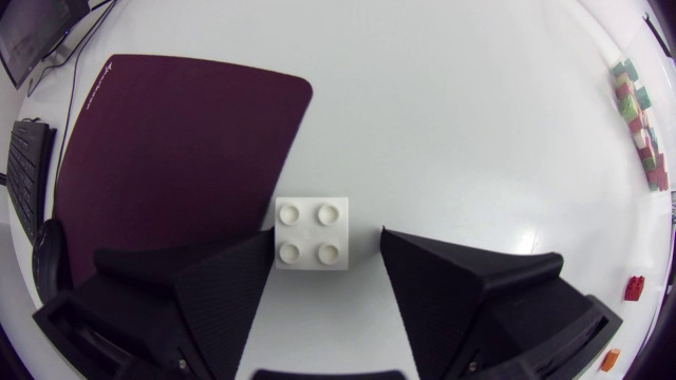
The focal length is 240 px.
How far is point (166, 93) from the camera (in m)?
0.138
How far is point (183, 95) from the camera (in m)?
0.137
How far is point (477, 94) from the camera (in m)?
0.132
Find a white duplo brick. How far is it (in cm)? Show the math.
Location: (312, 232)
Edge pixels: (275, 233), (349, 233)
Size in the image = 349 - 275 = 74 px
Actual size ≈ 3.2 cm
Distance from the camera = focal length × actual size / size in the image = 240 × 3.2 / 74 = 10.4 cm
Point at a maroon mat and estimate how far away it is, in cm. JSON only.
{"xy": [158, 158], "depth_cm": 12.7}
